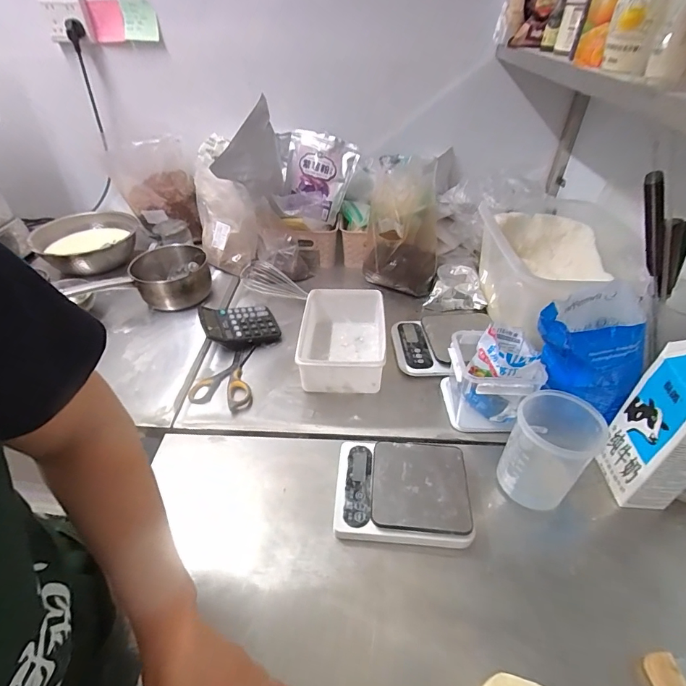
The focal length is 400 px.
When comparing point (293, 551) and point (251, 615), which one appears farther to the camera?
point (293, 551)

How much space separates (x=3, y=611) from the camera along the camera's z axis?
213mm

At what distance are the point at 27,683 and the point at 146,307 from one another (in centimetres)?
72.4

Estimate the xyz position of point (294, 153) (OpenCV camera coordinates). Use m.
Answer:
(-0.111, -0.440, 0.931)

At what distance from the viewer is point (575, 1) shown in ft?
1.989

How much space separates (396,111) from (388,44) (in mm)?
183

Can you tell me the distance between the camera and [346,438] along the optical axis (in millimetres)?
621

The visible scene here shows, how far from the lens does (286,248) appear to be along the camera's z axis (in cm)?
94.0

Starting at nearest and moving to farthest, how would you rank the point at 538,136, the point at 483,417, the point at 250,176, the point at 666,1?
the point at 666,1 → the point at 483,417 → the point at 250,176 → the point at 538,136

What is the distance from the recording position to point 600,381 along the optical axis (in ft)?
1.734

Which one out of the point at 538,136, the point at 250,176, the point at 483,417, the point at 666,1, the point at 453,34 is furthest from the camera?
the point at 538,136

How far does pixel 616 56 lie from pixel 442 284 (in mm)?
459

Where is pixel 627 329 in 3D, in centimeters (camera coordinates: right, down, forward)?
(35.1, -1.7, 49.7)

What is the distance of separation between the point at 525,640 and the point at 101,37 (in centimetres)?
132.8

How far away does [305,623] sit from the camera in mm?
447

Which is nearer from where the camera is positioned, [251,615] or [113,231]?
[251,615]

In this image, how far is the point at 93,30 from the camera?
0.890 metres

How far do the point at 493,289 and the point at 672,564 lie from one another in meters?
0.540

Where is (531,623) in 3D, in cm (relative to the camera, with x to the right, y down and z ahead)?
(20.8, 30.9, 44.3)

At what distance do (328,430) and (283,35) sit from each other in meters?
0.819

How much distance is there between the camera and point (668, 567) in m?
0.486

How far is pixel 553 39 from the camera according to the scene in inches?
27.21

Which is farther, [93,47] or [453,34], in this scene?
[93,47]
